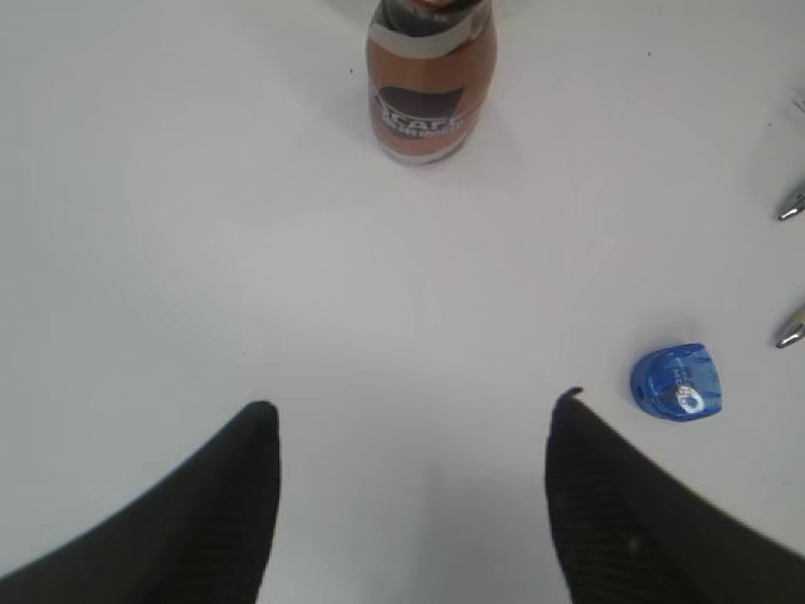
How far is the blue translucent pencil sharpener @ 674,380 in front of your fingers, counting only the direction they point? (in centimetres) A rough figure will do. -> 17 cm
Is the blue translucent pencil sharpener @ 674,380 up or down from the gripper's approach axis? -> down
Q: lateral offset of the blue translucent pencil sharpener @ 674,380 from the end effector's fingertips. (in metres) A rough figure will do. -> right by 0.13 m
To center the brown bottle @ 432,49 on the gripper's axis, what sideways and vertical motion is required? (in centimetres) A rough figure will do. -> right by 1 cm, then up by 7 cm
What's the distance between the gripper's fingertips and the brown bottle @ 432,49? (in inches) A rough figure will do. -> 6 in
